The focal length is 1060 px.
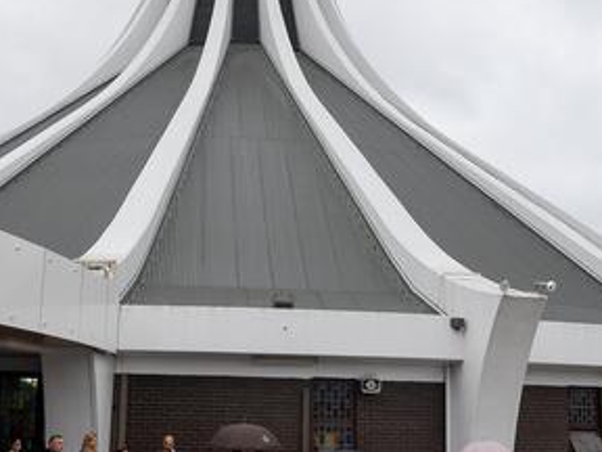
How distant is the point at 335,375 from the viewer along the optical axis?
616 inches

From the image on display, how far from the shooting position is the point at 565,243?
2054 centimetres

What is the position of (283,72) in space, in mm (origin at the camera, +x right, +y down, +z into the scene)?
(-394, -3402, 23445)

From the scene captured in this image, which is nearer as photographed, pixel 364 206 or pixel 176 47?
pixel 364 206

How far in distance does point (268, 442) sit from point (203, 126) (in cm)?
966

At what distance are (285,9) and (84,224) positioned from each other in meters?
10.5

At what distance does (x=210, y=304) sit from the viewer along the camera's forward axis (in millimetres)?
15820

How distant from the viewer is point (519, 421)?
53.7ft

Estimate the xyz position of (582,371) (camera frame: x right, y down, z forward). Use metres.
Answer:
(4.42, 2.28, 16.91)

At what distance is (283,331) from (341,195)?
5.05 m

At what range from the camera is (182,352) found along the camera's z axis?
15091 millimetres

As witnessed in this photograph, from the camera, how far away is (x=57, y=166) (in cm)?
2079

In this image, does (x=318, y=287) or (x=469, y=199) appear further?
(x=469, y=199)

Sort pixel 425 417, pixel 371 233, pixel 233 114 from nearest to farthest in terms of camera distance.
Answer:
pixel 425 417 < pixel 371 233 < pixel 233 114

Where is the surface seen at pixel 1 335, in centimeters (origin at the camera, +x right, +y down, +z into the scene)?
(-380, 139, 1342)

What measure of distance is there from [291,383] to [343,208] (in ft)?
15.1

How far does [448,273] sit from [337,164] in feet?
15.8

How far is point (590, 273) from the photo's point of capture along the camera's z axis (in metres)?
20.0

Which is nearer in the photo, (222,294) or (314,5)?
(222,294)

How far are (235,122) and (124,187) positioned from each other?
363 cm

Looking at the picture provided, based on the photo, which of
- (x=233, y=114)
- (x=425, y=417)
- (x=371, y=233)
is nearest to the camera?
(x=425, y=417)

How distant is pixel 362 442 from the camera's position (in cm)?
1544

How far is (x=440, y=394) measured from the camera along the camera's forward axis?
15.8 meters
